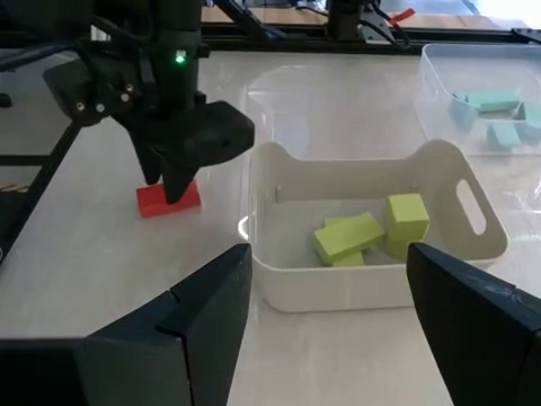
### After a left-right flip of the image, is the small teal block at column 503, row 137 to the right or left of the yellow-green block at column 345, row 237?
left

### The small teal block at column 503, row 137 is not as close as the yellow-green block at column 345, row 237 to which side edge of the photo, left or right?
left

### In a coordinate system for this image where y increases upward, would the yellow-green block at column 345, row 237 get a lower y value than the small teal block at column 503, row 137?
yes

